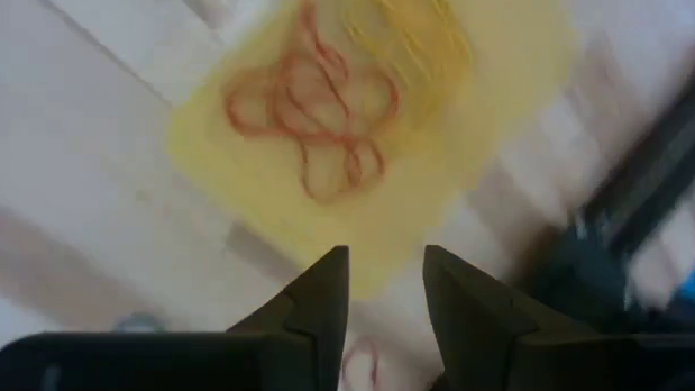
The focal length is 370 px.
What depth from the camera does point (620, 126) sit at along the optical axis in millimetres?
312

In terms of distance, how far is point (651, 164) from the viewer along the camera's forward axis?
0.317m

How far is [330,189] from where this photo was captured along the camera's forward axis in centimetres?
23.8

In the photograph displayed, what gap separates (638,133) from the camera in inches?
12.65

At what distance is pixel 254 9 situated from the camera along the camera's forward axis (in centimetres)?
20.0

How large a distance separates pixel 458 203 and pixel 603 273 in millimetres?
154

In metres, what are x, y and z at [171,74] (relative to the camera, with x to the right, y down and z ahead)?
(-0.094, -0.064, 0.195)

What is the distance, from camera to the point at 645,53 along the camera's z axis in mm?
301

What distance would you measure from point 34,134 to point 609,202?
1.344 feet

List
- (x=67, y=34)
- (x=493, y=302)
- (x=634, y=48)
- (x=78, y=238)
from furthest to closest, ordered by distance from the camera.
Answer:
1. (x=634, y=48)
2. (x=78, y=238)
3. (x=67, y=34)
4. (x=493, y=302)

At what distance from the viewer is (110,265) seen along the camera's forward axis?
0.681 feet

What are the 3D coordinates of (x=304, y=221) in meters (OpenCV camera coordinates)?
(-0.028, 0.017, 0.238)

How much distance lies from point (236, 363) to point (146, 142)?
7.68 inches

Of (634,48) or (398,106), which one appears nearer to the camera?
(398,106)

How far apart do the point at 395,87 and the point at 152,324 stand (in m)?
0.212

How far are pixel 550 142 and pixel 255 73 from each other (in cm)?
23.3

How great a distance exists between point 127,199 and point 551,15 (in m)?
0.308

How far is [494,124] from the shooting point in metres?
0.269

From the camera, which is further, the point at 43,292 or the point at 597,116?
the point at 597,116

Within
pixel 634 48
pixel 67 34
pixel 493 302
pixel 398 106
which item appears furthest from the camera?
pixel 634 48

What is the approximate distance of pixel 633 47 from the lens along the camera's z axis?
29.5cm

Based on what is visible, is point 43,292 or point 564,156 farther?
point 564,156

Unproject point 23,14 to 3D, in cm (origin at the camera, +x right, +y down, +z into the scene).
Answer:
(-15.0, -8.4, 17.0)
